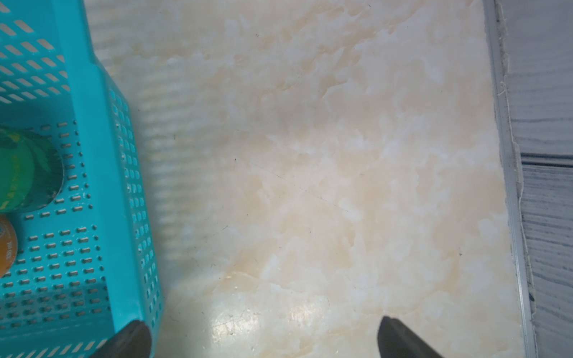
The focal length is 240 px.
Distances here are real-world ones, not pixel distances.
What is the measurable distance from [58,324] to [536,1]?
51.4 centimetres

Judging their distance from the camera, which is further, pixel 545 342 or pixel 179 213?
pixel 545 342

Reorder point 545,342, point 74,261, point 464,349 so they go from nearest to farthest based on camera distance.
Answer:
point 74,261
point 464,349
point 545,342

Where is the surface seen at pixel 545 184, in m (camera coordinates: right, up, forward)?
(0.256, -0.005, 0.264)

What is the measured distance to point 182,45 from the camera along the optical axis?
0.688ft

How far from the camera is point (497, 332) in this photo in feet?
0.791

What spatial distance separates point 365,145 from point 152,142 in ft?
0.632

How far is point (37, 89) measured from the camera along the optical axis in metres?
0.181

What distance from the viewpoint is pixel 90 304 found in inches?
8.01

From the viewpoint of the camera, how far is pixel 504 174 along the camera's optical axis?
24.0 cm

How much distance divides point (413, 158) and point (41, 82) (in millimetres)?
321

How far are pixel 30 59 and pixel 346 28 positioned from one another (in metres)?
0.242

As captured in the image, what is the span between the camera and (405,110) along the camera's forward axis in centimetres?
22.9

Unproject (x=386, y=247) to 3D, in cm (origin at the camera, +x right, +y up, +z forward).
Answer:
(9.0, -5.9, 23.0)

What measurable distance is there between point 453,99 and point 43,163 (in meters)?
0.351

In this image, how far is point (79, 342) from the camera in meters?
0.196

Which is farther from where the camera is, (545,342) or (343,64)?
(545,342)

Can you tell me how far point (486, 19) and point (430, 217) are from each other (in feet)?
0.566

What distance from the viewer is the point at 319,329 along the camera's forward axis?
0.226 m

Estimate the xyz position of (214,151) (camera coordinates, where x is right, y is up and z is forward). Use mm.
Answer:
(-66, 23, 214)

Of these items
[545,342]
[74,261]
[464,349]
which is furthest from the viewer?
[545,342]

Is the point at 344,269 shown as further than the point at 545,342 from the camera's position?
No

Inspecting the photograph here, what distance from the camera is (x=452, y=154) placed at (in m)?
0.234
